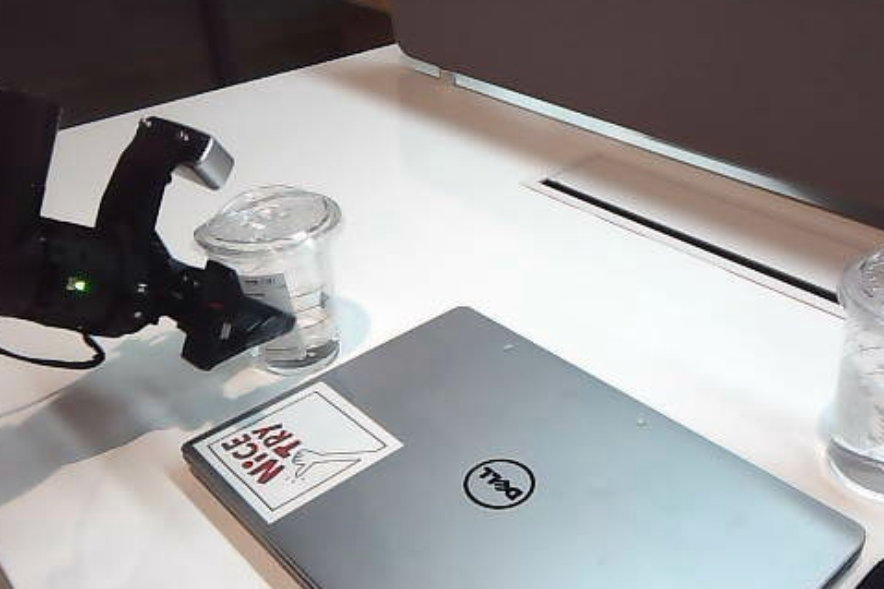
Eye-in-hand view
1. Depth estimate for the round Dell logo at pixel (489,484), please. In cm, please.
about 47.1 centimeters
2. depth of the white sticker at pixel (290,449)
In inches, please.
about 19.6 inches
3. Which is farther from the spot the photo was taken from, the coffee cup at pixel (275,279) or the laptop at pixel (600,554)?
the coffee cup
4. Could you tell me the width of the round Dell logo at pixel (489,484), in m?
about 0.039 meters
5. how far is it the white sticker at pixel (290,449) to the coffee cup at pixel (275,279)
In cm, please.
about 11.5 centimeters
